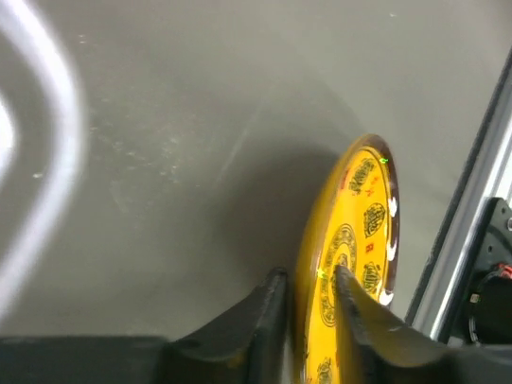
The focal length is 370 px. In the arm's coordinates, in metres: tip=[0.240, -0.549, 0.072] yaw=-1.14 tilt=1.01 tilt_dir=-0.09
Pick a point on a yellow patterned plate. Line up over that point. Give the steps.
Yellow patterned plate: at (351, 232)
Spot straight below the gripper: (248, 261)
Gap right in the image ≈ 0.044 m
Gap up in the image ≈ 0.014 m
Image right, in the arm's axes = (cos(yaw), sin(yaw)) = (cos(-1.14), sin(-1.14)) = (0.418, -0.909)
Image up, in the arm's axes = (-sin(yaw), cos(yaw)) = (0.909, 0.418)
Move = gap right × image right + gap up × image up = 0.044 × (0.418, -0.909) + 0.014 × (0.909, 0.418) = (0.031, -0.034) m
New position = tip + move = (0.240, -0.549) + (0.031, -0.034) = (0.271, -0.583) m
Length of the move = √(0.031² + (-0.034)²) = 0.046 m
Already lined up (within 0.02 m)? 0.046 ≥ 0.02, so no
